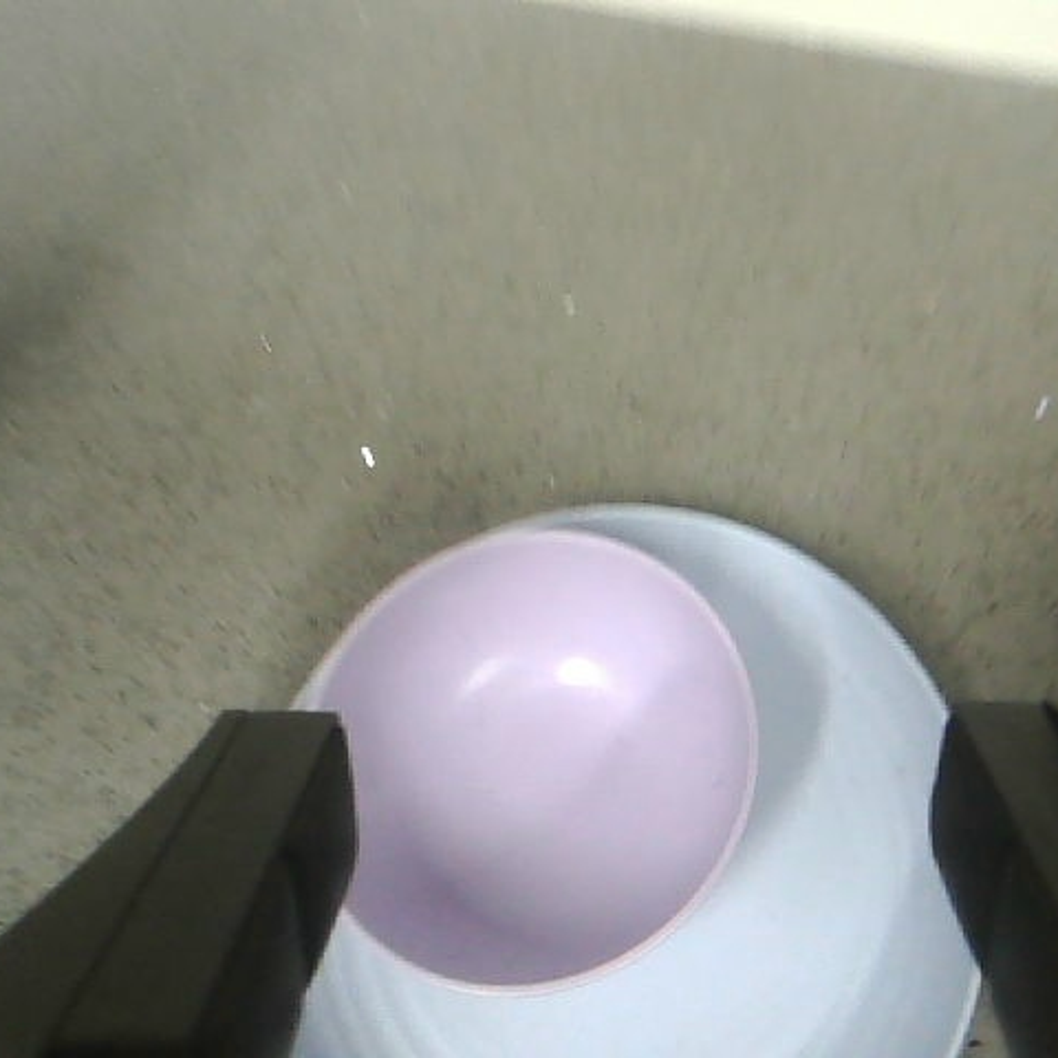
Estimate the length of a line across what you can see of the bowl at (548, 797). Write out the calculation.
Actual size ~ 13.1 cm
Edges: (508, 531), (577, 982)
Apparent size = sqrt((577 - 508)**2 + (982 - 531)**2) = 456 px
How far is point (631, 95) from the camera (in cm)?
53.0
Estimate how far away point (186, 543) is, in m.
0.422
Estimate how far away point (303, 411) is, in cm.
45.0
